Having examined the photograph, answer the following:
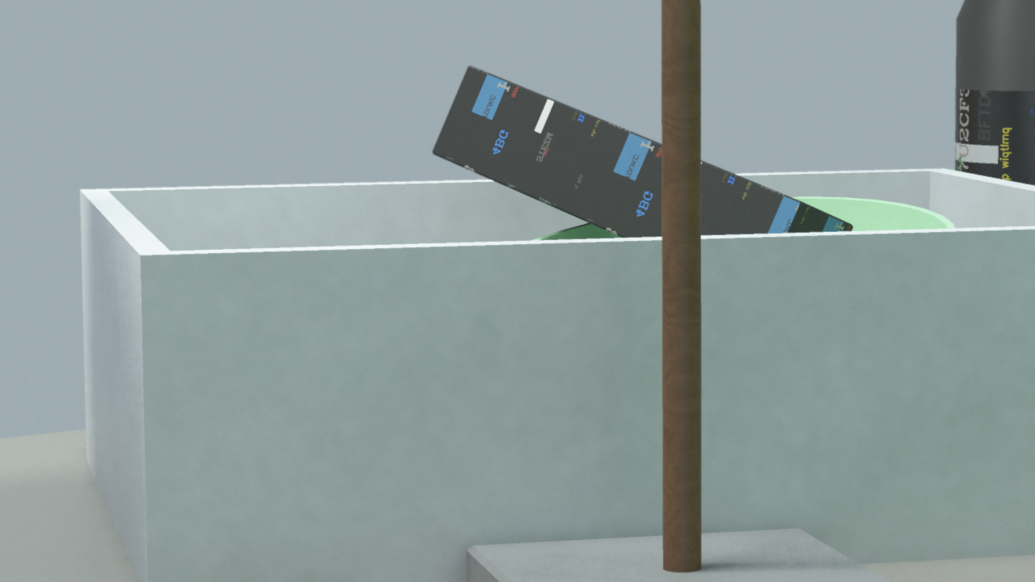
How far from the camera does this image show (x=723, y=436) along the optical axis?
1.048 m

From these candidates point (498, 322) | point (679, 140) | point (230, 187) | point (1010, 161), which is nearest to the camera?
point (679, 140)

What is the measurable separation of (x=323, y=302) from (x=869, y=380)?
20.1 cm

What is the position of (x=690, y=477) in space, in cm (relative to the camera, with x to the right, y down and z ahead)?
(5.7, 6.2, 97.6)

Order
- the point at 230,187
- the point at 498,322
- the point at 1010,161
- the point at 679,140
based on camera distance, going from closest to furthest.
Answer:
1. the point at 679,140
2. the point at 498,322
3. the point at 230,187
4. the point at 1010,161

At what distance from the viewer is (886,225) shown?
122.0cm

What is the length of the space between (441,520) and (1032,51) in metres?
0.582

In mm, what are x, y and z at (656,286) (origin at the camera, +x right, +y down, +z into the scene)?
(49, -2, 1036)

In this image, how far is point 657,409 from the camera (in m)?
1.041

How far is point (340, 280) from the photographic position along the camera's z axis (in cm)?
101.2

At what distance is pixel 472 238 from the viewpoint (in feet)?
4.318

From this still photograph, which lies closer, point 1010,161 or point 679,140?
point 679,140

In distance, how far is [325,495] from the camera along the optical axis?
1019 mm

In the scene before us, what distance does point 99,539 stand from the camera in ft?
3.679

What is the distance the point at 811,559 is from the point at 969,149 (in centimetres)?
56.1

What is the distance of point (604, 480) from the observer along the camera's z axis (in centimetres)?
104.0

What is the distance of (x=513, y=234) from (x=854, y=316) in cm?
29.5

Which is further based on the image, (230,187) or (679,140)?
(230,187)

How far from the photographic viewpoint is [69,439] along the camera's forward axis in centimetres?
135.9

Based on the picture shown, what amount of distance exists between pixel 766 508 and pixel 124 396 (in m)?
0.238

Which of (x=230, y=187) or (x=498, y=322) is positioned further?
(x=230, y=187)

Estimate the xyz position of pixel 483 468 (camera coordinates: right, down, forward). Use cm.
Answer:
(-1.2, 6.2, 103.0)

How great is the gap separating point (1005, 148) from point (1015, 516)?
18.10 inches
